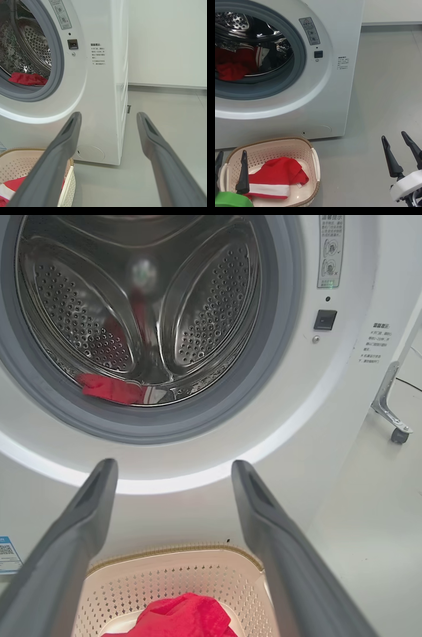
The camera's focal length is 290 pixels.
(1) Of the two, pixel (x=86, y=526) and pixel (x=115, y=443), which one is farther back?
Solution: pixel (x=115, y=443)
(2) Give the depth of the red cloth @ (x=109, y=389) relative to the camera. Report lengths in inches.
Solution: 14.5
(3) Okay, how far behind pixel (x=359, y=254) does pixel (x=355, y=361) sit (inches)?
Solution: 2.0
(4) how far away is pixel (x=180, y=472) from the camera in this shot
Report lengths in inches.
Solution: 15.5
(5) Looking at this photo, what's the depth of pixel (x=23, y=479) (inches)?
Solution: 13.1
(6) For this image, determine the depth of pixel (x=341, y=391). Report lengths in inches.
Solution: 13.7
